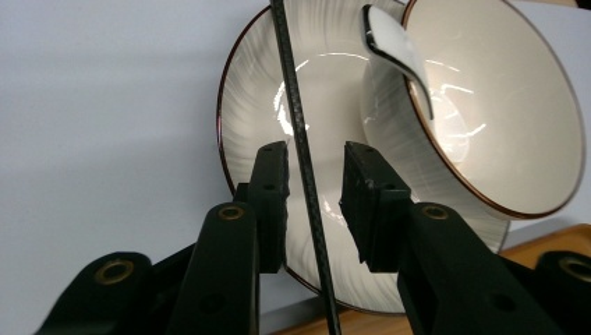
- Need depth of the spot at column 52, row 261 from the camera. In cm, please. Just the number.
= 12.3
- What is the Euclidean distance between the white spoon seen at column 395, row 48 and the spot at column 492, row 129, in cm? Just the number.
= 11.0
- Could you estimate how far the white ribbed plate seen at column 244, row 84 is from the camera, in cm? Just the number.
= 15.1
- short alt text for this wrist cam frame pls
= Gripper over white dishes
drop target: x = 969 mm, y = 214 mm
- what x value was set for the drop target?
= 969 mm
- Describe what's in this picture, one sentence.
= A black two-jaw gripper is above brown-rimmed white dishes, with a thin dark stick running between its jaws and a white spoon-like utensil at the upper right.
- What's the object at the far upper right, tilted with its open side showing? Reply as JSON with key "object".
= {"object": "white bowl with a brown rim"}
